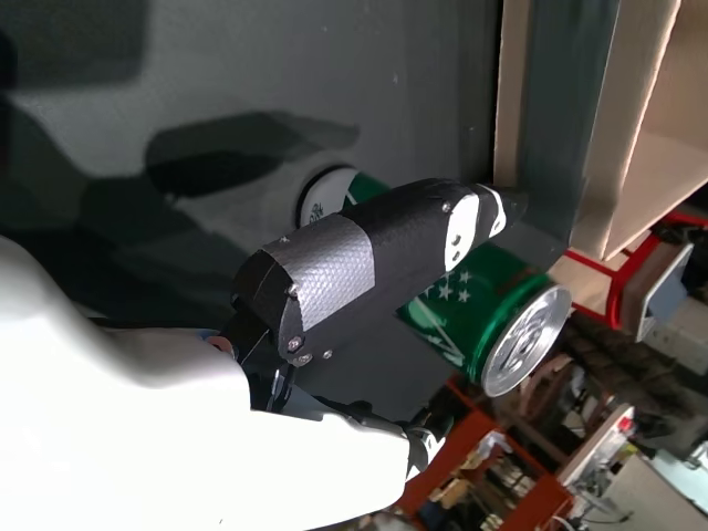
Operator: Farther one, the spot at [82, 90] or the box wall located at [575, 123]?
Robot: the box wall located at [575, 123]
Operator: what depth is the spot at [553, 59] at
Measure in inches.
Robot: approximately 9.3in
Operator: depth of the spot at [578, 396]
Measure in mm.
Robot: approximately 2287mm
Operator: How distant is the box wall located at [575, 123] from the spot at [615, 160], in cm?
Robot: approximately 3.0cm
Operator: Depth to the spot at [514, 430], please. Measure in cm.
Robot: approximately 207.1cm
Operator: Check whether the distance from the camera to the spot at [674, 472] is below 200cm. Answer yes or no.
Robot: no
